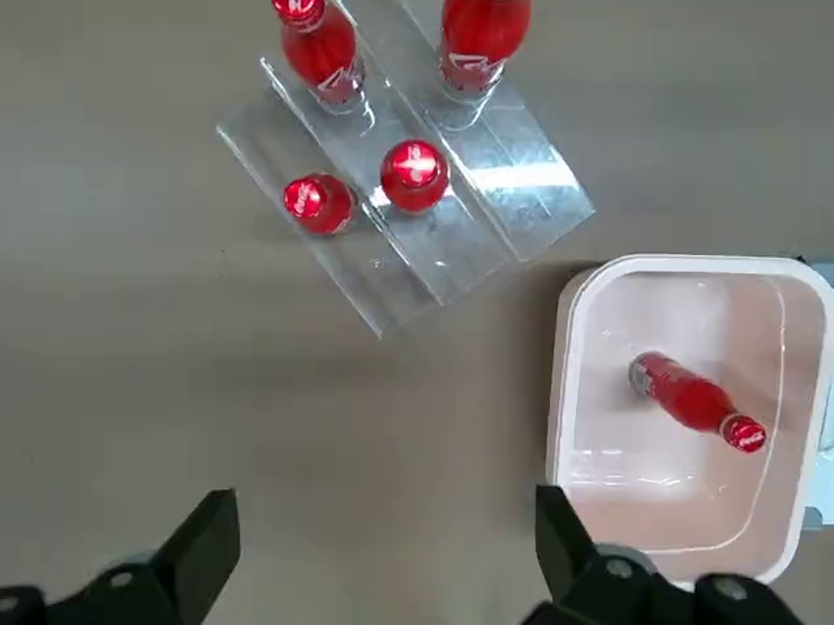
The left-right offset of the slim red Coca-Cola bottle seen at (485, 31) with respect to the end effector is five centimetres right.
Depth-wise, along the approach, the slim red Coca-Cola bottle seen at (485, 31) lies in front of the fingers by fifteen centimetres.
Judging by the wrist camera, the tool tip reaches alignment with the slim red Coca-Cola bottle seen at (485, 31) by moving up.
